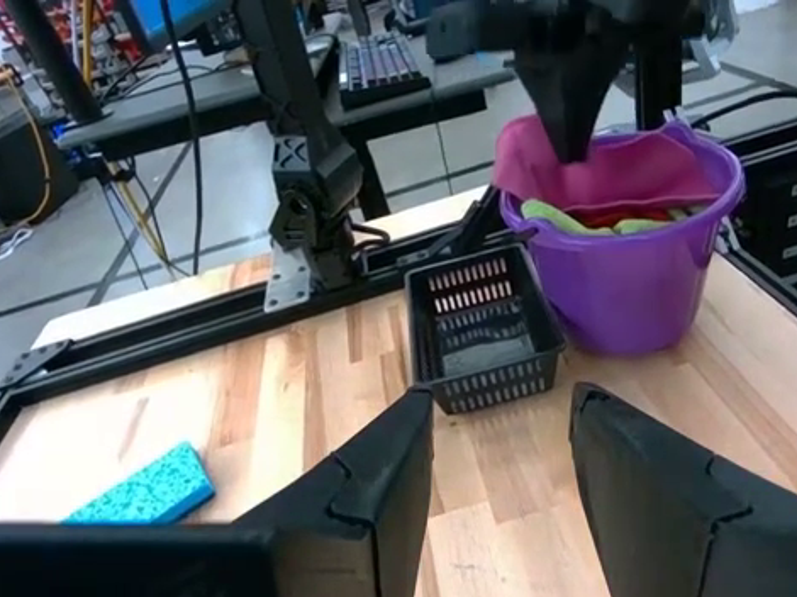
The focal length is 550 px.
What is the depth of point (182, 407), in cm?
51.6
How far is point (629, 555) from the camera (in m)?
0.08
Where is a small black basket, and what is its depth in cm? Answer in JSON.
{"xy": [489, 341], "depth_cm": 48.8}
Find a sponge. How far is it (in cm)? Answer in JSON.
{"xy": [165, 490], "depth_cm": 41.5}
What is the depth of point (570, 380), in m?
0.43
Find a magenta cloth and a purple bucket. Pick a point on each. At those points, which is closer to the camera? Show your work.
Magenta cloth: at (640, 170), depth ≈ 42.3 cm
Purple bucket: at (624, 280), depth ≈ 36.4 cm
Comparison: 36.4 < 42.3
Closer to the camera: purple bucket
